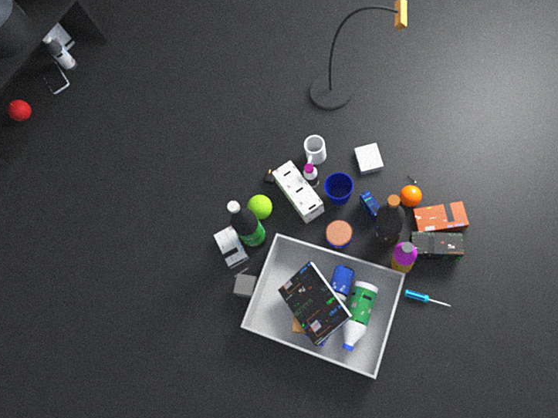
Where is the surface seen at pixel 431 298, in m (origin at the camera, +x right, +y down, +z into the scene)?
(0.446, 0.264, 1.327)

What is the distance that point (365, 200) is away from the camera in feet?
4.58

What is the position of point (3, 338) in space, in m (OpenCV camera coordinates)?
(-0.923, 0.433, 1.502)

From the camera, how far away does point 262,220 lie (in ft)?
4.92

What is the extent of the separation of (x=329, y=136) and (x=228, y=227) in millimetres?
475

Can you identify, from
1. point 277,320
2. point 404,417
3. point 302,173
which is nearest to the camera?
point 404,417

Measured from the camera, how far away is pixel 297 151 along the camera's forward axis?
1.57 metres

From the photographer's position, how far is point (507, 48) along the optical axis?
1.58m

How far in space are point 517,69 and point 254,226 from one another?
106.0 cm

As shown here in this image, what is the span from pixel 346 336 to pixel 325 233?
33.4 centimetres

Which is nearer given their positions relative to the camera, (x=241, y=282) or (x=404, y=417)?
(x=404, y=417)

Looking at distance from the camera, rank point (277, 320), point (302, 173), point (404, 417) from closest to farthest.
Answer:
point (404, 417)
point (277, 320)
point (302, 173)

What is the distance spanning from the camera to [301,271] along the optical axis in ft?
4.34

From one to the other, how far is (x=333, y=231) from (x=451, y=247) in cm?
34.8

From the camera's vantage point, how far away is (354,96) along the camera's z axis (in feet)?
5.28

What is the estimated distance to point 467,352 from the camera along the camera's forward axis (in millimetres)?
1262

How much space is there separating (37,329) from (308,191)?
100.9 centimetres

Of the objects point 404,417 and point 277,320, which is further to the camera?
point 277,320

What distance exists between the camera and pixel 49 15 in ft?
5.40

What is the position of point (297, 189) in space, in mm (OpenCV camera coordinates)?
(59, -63, 1433)

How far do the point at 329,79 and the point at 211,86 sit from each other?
47.3cm

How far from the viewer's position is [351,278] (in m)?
1.34
